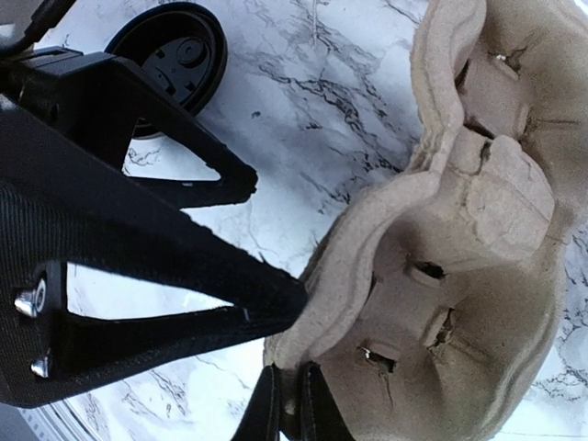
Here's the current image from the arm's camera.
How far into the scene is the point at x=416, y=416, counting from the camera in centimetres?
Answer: 10.2 centimeters.
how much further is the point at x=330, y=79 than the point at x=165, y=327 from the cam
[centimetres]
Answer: 8.8 centimeters.
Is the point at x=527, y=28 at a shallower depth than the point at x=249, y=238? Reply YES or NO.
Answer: YES.
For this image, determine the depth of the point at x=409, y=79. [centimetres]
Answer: 14.9 centimeters.
